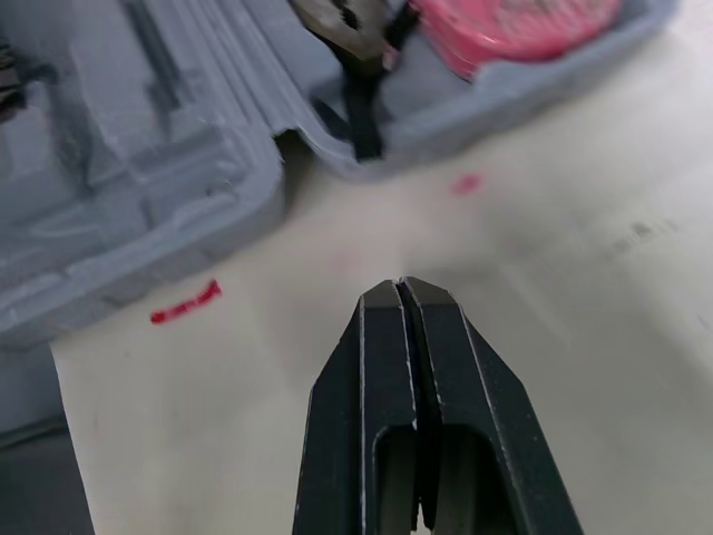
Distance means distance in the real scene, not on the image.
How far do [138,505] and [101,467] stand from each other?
1.3 centimetres

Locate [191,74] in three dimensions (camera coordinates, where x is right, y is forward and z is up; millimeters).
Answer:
(-49, 127, 57)

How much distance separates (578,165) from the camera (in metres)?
0.13

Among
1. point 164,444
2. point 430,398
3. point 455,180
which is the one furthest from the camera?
point 455,180

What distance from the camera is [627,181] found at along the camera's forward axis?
0.403 ft

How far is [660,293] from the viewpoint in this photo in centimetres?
11.0

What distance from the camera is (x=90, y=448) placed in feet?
0.35

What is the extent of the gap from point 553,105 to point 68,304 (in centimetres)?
14.5

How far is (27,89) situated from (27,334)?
0.08 metres

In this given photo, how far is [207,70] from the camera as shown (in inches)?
4.82

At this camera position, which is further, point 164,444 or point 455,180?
point 455,180

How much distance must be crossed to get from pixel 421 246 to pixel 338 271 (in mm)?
24

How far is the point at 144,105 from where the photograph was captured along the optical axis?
0.399 ft

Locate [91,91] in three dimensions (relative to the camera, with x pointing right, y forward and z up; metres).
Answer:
(-0.076, 0.124, 0.050)

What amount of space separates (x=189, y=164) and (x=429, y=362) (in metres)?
0.10

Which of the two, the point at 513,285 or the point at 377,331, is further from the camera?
the point at 513,285

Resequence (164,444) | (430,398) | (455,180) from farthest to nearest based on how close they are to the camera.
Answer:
(455,180)
(164,444)
(430,398)

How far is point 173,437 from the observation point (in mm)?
108

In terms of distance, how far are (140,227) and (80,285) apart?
2.8 centimetres

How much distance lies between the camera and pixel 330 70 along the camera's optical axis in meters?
0.12

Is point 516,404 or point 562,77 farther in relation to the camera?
point 562,77

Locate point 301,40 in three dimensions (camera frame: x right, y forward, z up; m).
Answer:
(-0.016, 0.127, 0.066)

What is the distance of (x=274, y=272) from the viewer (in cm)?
12.1
